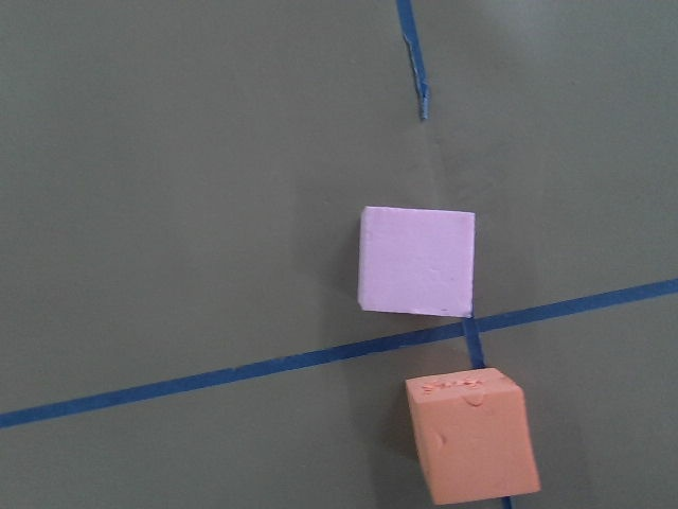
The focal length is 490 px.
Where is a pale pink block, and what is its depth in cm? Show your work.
Position in the image: (415, 249)
Endpoints: (360, 258), (472, 264)
Size in pixels = √((472 - 360)² + (264 - 258)²) = 112 px
True size ≈ 6.4 cm
Distance from the camera = focal length · true size / size in pixels = 490 · 6.4 / 112 = 28.0 cm
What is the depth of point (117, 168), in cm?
34.1
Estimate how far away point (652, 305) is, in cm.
34.0
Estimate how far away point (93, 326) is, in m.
0.34
